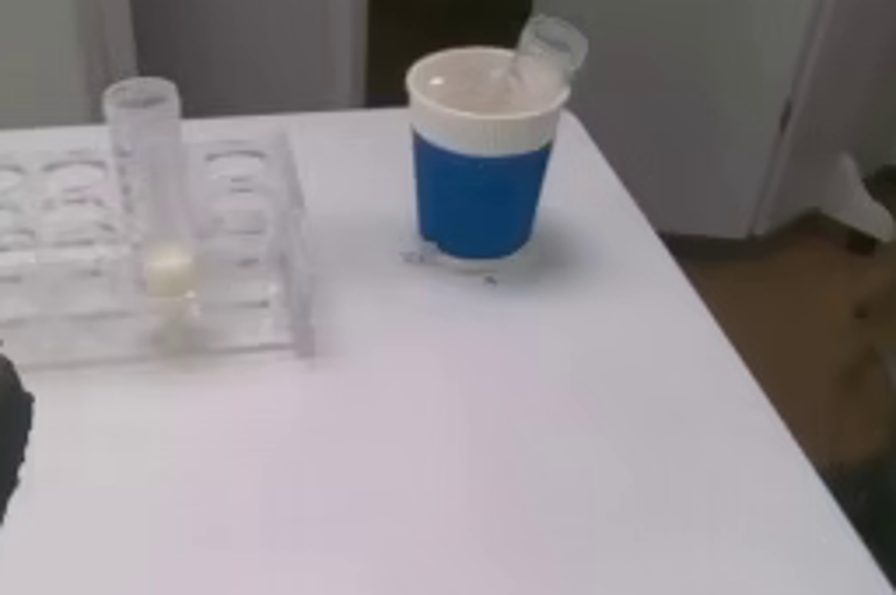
**Can you tell how far the blue cup is from the camera?**
0.547 m

**Quick check: width of the blue cup?**
0.065 m

**What is the real-world size of the blue cup at its longest?**
0.101 m

